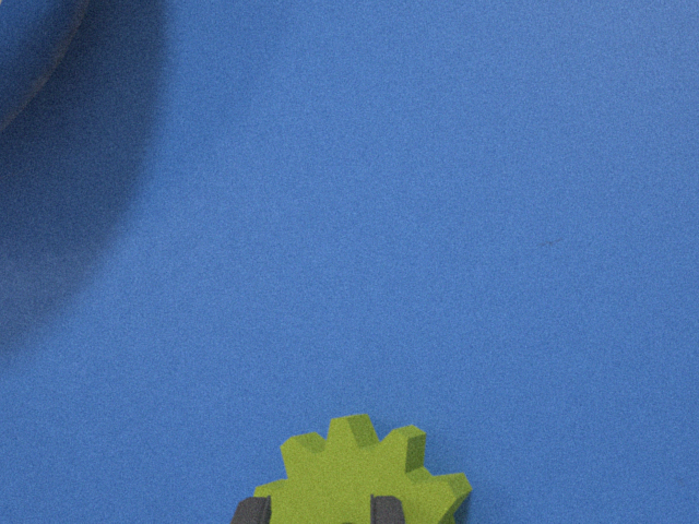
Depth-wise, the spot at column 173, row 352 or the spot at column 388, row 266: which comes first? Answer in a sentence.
Comparing the spot at column 173, row 352 with the spot at column 388, row 266, the nearer to the camera is the spot at column 388, row 266.

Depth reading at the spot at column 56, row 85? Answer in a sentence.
The estimated depth of the spot at column 56, row 85 from the camera is 21.6cm.

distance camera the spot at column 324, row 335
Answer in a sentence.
The photo places the spot at column 324, row 335 at a depth of 15.4cm.

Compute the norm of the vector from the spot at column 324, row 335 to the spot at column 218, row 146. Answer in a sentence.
The 3D distance between the spot at column 324, row 335 and the spot at column 218, row 146 comes to 6.3cm.

